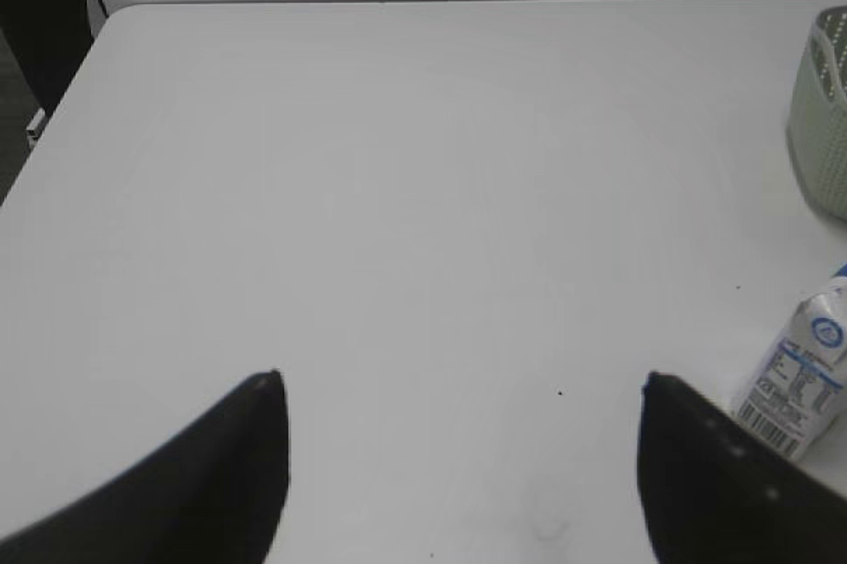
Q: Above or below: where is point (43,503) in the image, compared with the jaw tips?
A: below
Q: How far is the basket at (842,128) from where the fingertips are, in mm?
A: 439
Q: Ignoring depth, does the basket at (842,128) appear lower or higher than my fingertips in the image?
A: higher
